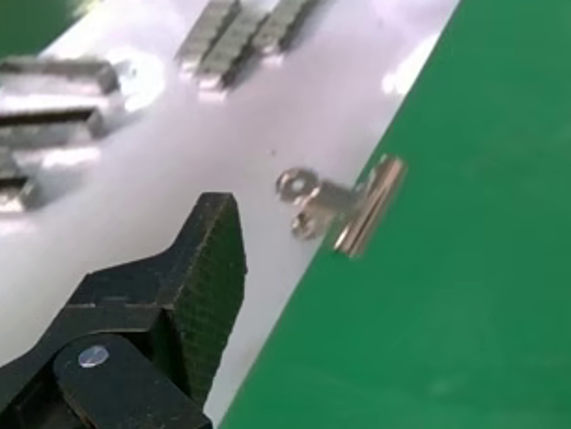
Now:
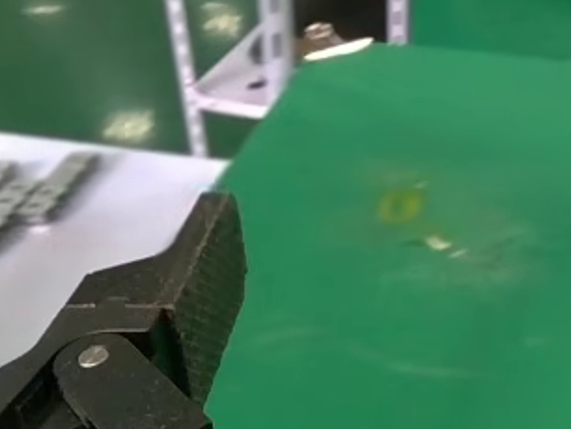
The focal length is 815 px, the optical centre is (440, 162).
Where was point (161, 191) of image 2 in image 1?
[389, 17]
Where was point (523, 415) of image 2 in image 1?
out of view
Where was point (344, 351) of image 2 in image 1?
out of view
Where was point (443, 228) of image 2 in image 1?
out of view
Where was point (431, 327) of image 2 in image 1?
out of view
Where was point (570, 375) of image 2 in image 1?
out of view
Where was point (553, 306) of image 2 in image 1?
out of view
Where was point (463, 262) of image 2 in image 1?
out of view
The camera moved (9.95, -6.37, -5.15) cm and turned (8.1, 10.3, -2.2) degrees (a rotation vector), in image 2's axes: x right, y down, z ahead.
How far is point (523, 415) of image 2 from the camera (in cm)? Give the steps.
In image 1: out of view, so can't triangulate
Depth by eye: about 48.6 cm
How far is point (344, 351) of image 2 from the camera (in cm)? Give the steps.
In image 1: out of view, so can't triangulate
Depth by eye: about 52.2 cm
